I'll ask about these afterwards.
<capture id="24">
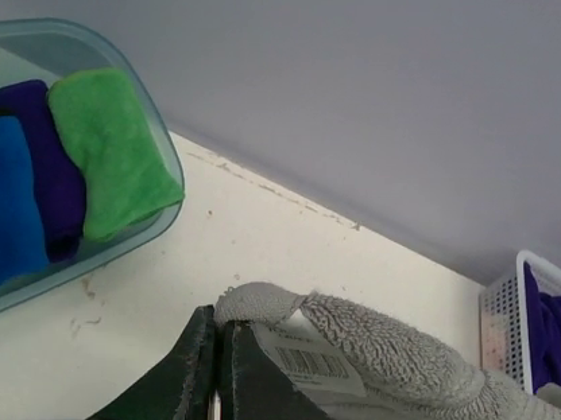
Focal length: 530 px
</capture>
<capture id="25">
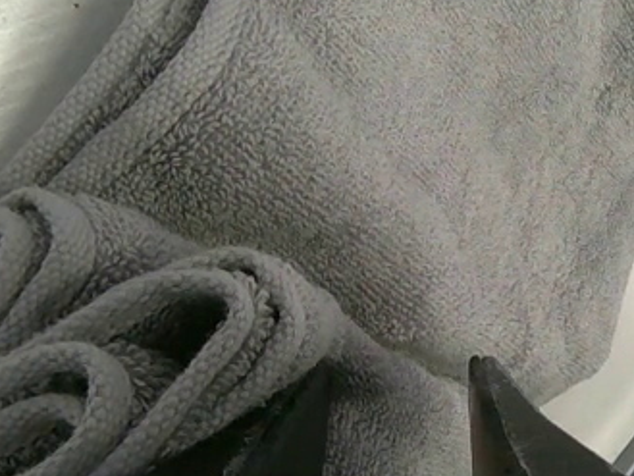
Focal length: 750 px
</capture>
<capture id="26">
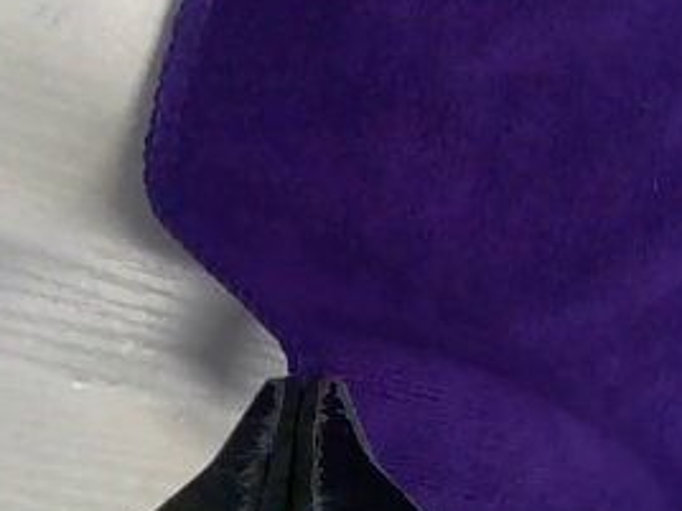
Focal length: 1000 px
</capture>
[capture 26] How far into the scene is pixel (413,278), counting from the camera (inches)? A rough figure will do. 9 in
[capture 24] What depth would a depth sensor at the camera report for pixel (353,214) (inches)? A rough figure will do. 32 in
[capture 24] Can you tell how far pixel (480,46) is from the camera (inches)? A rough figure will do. 21 in
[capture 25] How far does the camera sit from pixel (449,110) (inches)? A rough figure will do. 7 in
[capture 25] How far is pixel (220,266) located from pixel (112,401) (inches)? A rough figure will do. 1 in
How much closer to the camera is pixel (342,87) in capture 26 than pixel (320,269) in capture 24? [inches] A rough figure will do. 20 in
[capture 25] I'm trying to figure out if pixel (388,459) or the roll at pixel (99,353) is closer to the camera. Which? The roll at pixel (99,353)
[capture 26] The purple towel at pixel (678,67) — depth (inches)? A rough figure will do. 9 in
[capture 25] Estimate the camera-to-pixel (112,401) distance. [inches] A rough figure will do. 4 in
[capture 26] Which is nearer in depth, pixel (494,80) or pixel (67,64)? Pixel (67,64)
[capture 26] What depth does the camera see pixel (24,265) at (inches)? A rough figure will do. 7 in
